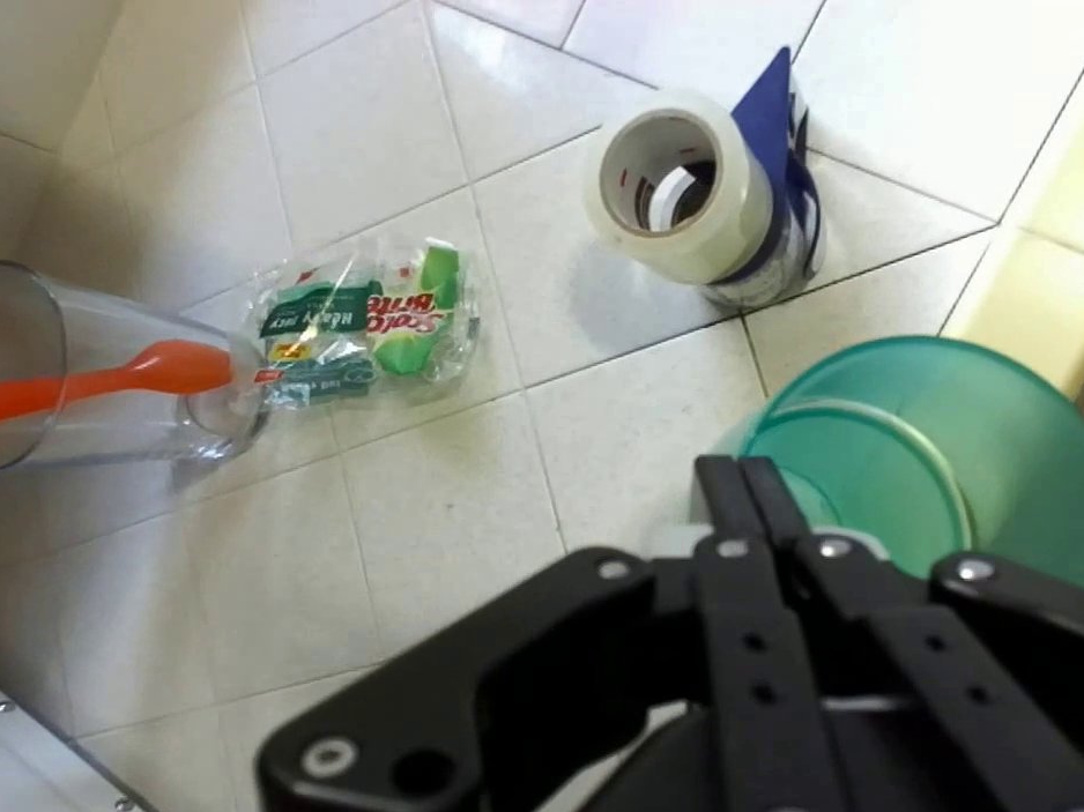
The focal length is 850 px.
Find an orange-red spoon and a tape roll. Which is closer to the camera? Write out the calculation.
Orange-red spoon: pixel (182, 367), depth ≈ 41.2 cm
Tape roll: pixel (659, 180), depth ≈ 31.9 cm
Compare the depths: 31.9 < 41.2
Answer: tape roll
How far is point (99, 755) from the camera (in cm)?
48.5
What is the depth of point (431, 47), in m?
0.44
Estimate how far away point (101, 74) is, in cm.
52.0
